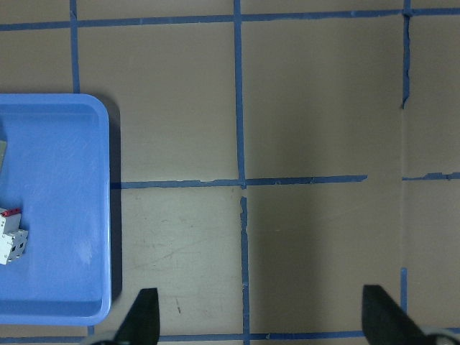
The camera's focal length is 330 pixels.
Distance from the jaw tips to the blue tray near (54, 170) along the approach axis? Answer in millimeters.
340 millimetres

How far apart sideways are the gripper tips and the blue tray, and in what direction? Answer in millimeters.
277 millimetres to the left

